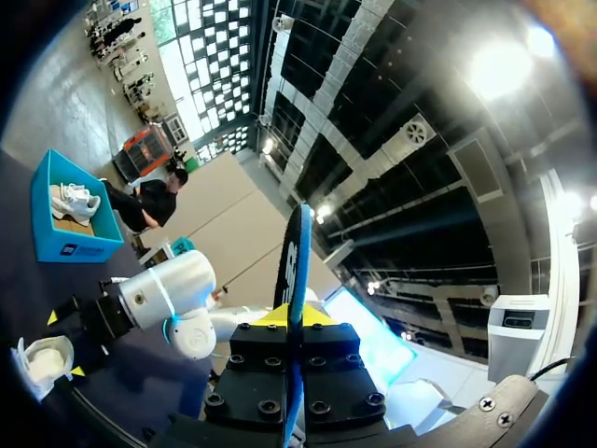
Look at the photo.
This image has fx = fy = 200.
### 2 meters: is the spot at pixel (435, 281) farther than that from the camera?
yep

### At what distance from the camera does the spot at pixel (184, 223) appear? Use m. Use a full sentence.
The spot at pixel (184, 223) appears at a camera distance of 2.069 meters.

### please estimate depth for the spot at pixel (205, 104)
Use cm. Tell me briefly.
The depth of the spot at pixel (205, 104) is 532.7 centimeters.

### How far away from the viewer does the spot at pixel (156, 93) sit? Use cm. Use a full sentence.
The range from the camera to the spot at pixel (156, 93) is 355.0 centimeters.

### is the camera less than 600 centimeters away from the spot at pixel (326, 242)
nope

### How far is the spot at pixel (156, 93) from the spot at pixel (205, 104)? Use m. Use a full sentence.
The segment joining the spot at pixel (156, 93) and the spot at pixel (205, 104) has a length of 2.030 meters.

